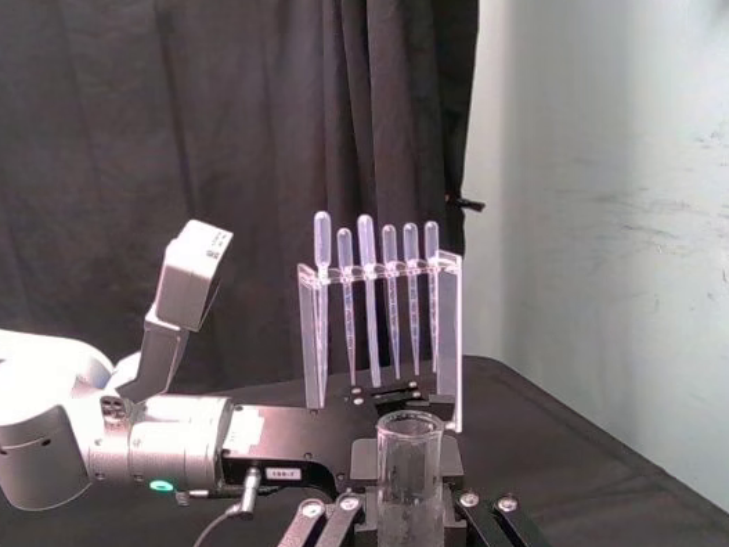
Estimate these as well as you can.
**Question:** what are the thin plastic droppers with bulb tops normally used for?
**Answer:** they're used to suck up and transfer small amounts of liquid.

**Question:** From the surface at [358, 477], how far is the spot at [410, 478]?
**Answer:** About 0.019 m

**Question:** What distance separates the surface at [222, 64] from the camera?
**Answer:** About 1.140 m

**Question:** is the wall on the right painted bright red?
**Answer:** no, it's a pale grayish color

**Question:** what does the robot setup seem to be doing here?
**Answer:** handling lab equipment, maybe for moving liquid

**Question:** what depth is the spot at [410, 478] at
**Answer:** About 0.145 m

